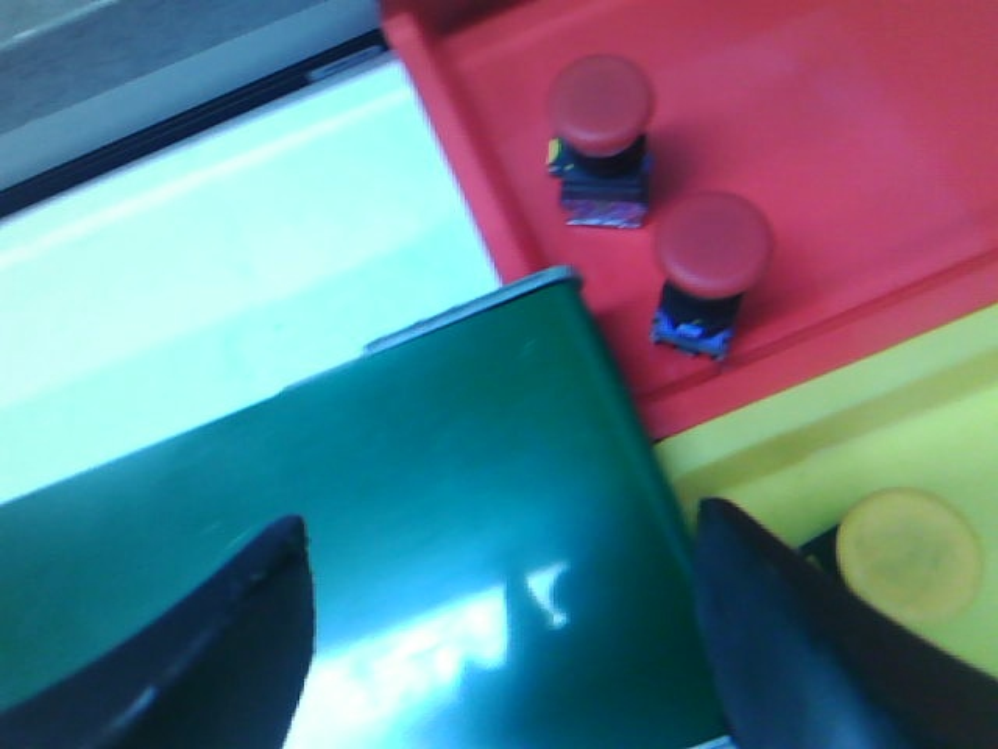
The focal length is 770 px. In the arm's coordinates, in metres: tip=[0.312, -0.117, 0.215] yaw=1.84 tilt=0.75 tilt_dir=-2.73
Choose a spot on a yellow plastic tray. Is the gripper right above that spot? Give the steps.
Yellow plastic tray: pixel (906, 417)
Going straight down, the gripper lands at: (571, 617)
Gap right in the image: about 0.128 m
Gap up in the image: about 0.074 m
Image right, in the arm's axes = (cos(yaw), sin(yaw)) = (cos(1.84), sin(1.84)) = (-0.266, 0.964)
Image up, in the arm's axes = (-sin(yaw), cos(yaw)) = (-0.964, -0.266)
Move = gap right * image right + gap up * image up = 0.128 * (-0.266, 0.964) + 0.074 * (-0.964, -0.266) = (-0.105, 0.104) m
Target = tip + move = (0.312, -0.117) + (-0.105, 0.104) = (0.207, -0.013) m
Distance to move = sqrt((-0.105)^2 + 0.104^2) = 0.148 m
Lined up (within 0.02 m)? 0.148 >= 0.02, so no
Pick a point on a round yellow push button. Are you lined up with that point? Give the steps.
Round yellow push button: pixel (906, 550)
Going straight down, the gripper lands at: (571, 617)
Gap right in the image: about 0.095 m
Gap up in the image: about 0.015 m
Image right, in the arm's axes = (cos(yaw), sin(yaw)) = (cos(1.84), sin(1.84)) = (-0.266, 0.964)
Image up, in the arm's axes = (-sin(yaw), cos(yaw)) = (-0.964, -0.266)
Move = gap right * image right + gap up * image up = 0.095 * (-0.266, 0.964) + 0.015 * (-0.964, -0.266) = (-0.040, 0.088) m
Target = tip + move = (0.312, -0.117) + (-0.040, 0.088) = (0.272, -0.029) m
Distance to move = sqrt((-0.040)^2 + 0.088^2) = 0.097 m
Lined up (within 0.02 m)? 0.097 >= 0.02, so no
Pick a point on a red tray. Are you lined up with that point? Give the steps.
Red tray: pixel (847, 116)
Going straight down, the gripper lands at: (571, 617)
Gap right in the image: about 0.129 m
Gap up in the image: about 0.209 m
Image right, in the arm's axes = (cos(yaw), sin(yaw)) = (cos(1.84), sin(1.84)) = (-0.266, 0.964)
Image up, in the arm's axes = (-sin(yaw), cos(yaw)) = (-0.964, -0.266)
Move = gap right * image right + gap up * image up = 0.129 * (-0.266, 0.964) + 0.209 * (-0.964, -0.266) = (-0.236, 0.069) m
Target = tip + move = (0.312, -0.117) + (-0.236, 0.069) = (0.076, -0.048) m
Distance to move = sqrt((-0.236)^2 + 0.069^2) = 0.246 m
Lined up (within 0.02 m)? 0.246 >= 0.02, so no
